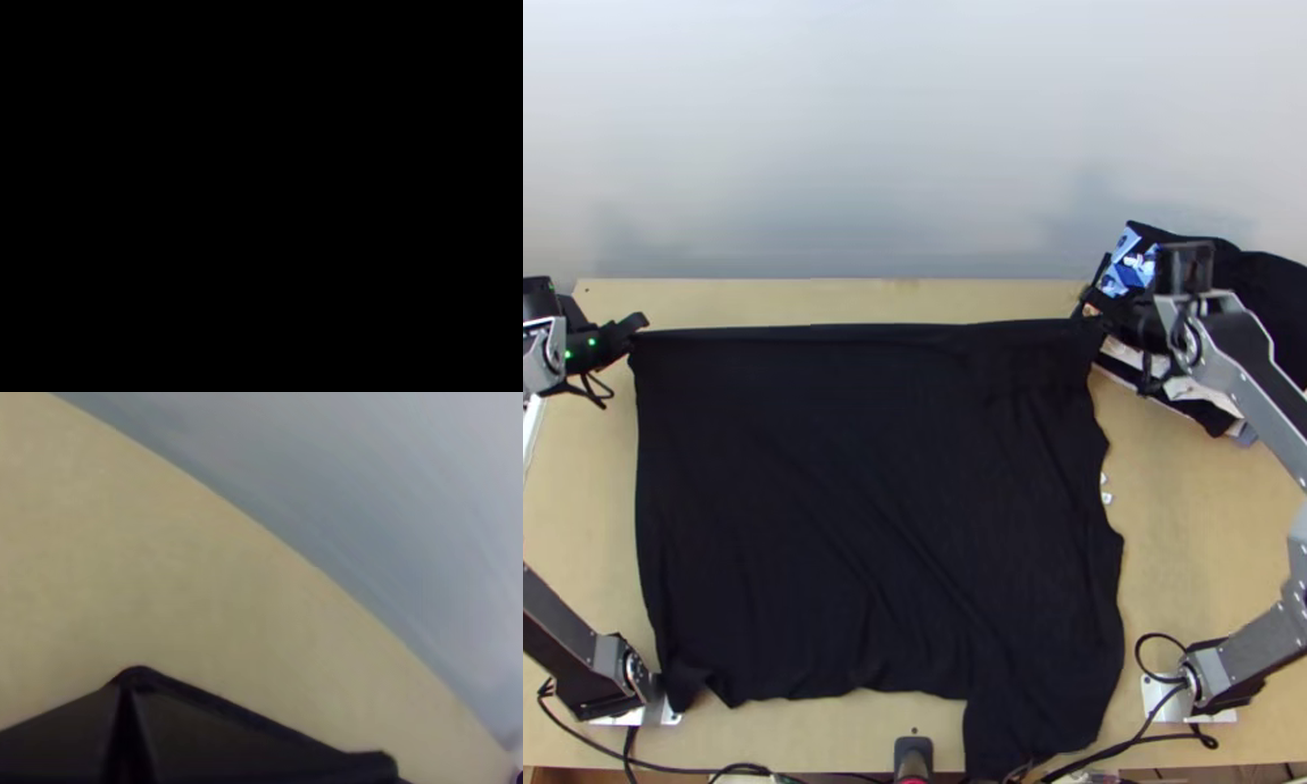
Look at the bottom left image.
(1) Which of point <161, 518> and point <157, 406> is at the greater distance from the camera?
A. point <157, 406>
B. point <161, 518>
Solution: A
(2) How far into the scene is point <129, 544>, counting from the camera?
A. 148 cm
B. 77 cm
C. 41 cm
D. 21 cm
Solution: D
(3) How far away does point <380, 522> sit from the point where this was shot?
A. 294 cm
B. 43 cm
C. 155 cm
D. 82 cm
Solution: B
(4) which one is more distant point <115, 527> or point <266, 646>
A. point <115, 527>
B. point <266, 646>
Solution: B
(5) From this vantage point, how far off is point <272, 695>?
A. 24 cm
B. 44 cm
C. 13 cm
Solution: A
